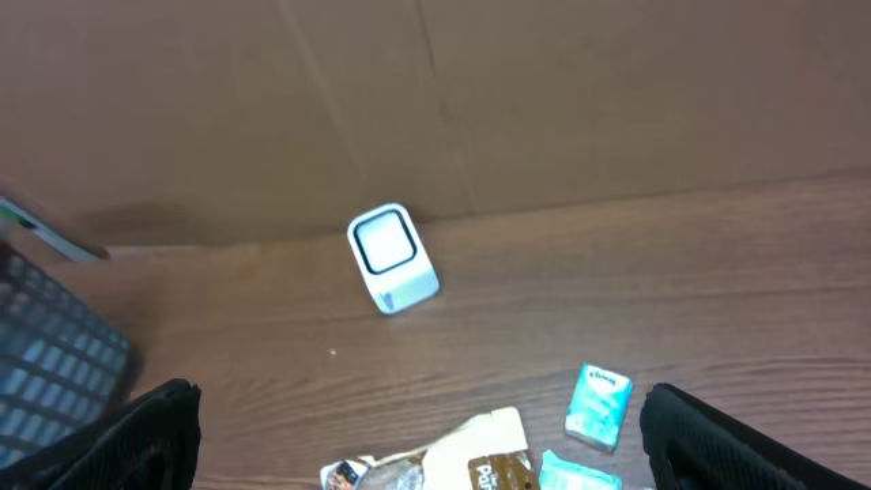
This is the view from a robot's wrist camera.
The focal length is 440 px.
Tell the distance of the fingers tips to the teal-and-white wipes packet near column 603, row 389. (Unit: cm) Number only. 42.6
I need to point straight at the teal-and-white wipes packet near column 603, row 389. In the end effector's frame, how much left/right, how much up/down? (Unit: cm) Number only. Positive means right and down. 17.9, 26.1
